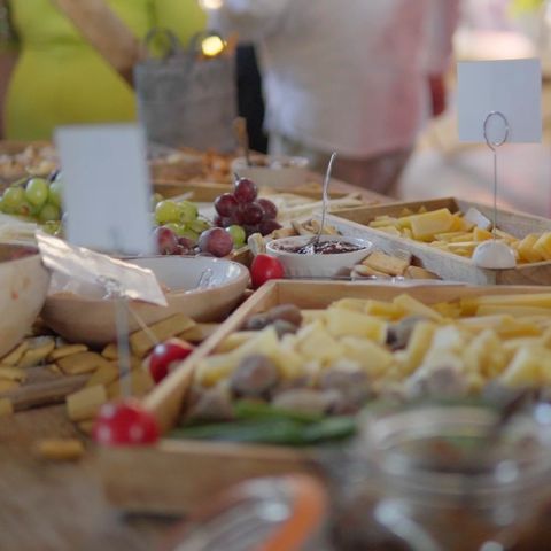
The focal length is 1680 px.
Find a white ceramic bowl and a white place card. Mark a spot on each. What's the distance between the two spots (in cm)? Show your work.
White ceramic bowl: at (177, 295), depth ~ 152.6 cm
White place card: at (106, 187), depth ~ 134.7 cm
Difference across the image ~ 9.6 cm
Depth difference = 152.6 - 134.7 = 17.9 cm
Total distance = sqrt(difference across the image**2 + depth difference**2) = sqrt(9.6**2 + 17.9**2) = 20.3 cm
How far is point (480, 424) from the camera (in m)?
1.156
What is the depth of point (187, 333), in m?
1.492
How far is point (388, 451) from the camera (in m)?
1.129
